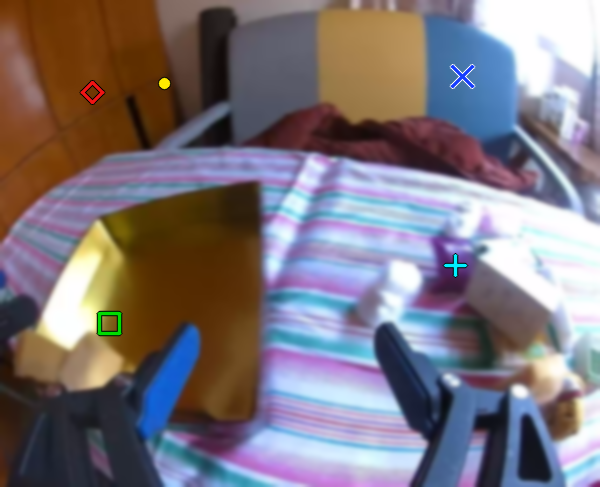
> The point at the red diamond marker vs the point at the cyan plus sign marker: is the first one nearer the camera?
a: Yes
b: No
b
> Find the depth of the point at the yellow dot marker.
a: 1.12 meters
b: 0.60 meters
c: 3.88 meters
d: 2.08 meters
a
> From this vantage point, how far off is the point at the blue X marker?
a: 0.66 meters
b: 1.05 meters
a
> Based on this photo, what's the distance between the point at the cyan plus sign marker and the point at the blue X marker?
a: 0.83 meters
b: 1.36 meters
a
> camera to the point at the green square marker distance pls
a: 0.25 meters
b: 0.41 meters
a
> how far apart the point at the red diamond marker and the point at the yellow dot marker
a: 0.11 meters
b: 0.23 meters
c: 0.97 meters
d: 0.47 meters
d
